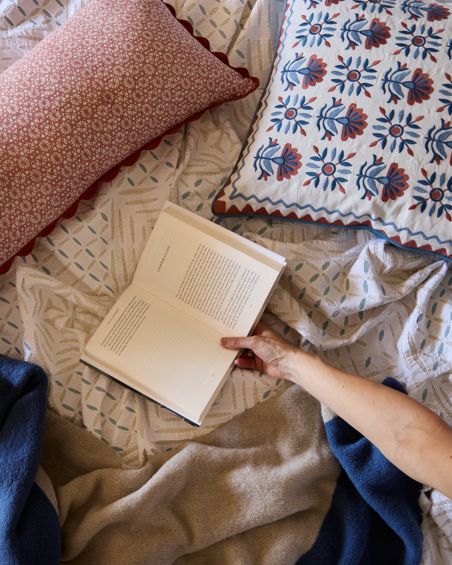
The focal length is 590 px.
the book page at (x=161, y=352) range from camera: 35.0 inches
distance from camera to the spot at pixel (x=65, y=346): 34.6 inches
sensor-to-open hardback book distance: 35.8 inches
